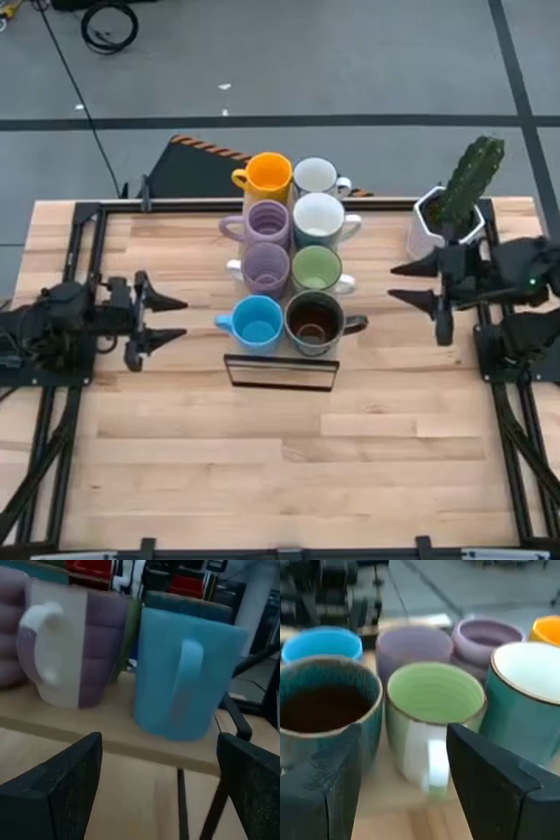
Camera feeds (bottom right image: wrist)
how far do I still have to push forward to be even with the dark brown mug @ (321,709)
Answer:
0.165 meters.
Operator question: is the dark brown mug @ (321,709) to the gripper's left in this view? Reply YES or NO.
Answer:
YES
